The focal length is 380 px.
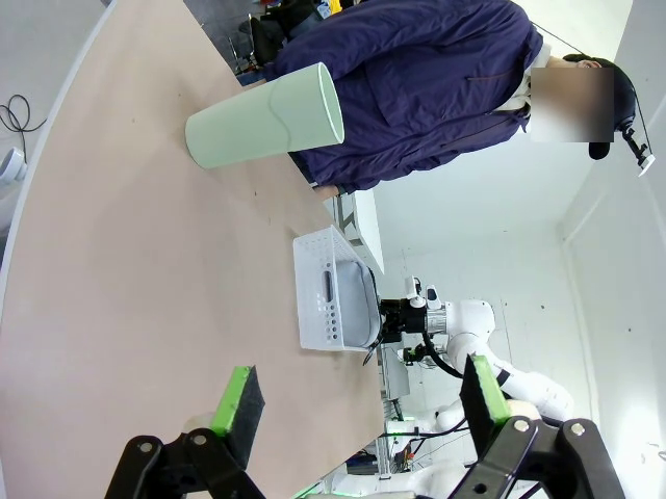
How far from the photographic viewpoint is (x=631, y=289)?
220.8 cm

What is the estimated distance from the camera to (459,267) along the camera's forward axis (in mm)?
3589

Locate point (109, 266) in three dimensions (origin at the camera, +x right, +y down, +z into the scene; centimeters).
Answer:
(-17.0, 0.9, 25.3)

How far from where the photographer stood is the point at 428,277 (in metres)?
3.665

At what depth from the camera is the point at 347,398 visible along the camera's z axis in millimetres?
813

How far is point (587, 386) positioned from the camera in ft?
8.791

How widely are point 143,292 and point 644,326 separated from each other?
9.852ft

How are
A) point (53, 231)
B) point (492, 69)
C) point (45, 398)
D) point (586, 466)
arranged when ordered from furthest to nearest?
point (492, 69) → point (53, 231) → point (45, 398) → point (586, 466)

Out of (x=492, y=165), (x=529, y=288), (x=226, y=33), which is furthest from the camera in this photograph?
(x=529, y=288)

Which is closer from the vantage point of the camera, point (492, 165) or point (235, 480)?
point (235, 480)

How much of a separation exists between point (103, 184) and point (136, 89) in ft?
0.363

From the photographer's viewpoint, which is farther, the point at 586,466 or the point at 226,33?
the point at 226,33

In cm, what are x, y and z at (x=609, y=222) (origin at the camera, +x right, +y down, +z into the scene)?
(224.8, -26.2, 248.2)

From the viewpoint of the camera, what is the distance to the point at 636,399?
2.004 metres

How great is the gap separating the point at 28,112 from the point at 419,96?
113.5 cm

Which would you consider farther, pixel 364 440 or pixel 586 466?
pixel 364 440

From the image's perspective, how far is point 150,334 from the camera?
0.933 feet

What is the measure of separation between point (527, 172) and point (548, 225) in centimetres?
89.5

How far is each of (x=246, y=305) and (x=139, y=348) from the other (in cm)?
19.4

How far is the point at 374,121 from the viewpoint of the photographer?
2.539ft

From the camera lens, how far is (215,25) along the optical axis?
2.095 m

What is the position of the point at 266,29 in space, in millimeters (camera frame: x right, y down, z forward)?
(-407, -1392, 2015)

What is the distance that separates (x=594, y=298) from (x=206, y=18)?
372.5 centimetres
